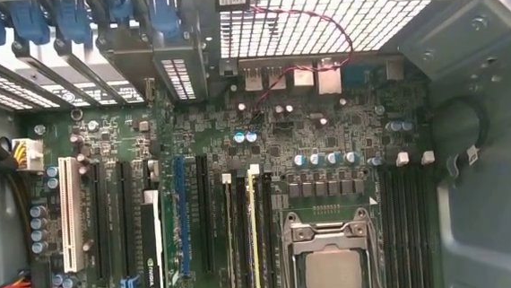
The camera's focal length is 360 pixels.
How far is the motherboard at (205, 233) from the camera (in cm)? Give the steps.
True span ≈ 31.3 cm
Edges: (33, 247), (434, 215)
Apparent span = √((434 - 33)² + (247 - 215)²) = 402 px
Depth = focal length × true span / apparent span = 360 × 31.3 / 402 = 28.0 cm
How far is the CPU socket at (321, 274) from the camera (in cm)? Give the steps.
True span ≈ 7.5 cm
Edges: (285, 277), (380, 270)
Apparent span = √((380 - 285)² + (277 - 270)²) = 95 px
Depth = focal length × true span / apparent span = 360 × 7.5 / 95 = 28.4 cm
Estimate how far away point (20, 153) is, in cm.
24.7
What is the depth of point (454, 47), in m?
0.199
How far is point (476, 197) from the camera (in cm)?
24.8
